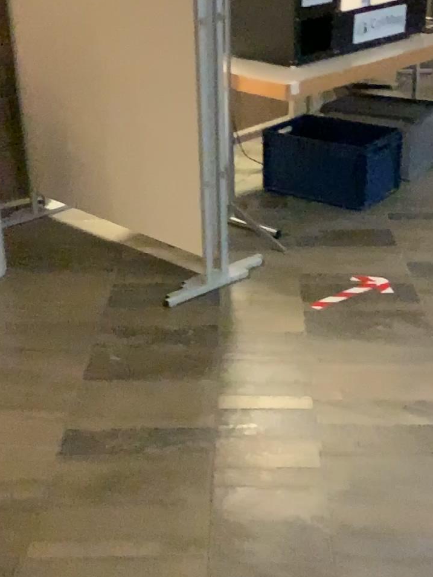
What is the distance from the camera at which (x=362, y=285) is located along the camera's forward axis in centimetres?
376

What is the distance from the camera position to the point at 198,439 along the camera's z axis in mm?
2845

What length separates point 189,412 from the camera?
298 cm

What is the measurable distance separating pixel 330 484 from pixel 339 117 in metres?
2.67

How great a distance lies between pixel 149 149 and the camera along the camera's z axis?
149 inches

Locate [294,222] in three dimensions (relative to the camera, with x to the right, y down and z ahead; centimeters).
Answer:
(36, -30, 441)

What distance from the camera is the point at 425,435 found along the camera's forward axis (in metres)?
2.81

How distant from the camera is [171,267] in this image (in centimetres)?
399

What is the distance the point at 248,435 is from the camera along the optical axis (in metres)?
2.86

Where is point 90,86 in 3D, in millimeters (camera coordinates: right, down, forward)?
(-522, -835, 3947)

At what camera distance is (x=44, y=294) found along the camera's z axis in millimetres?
3807

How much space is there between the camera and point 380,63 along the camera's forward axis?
174 inches

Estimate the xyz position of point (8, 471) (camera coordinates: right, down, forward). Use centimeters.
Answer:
(-58, 51, 271)
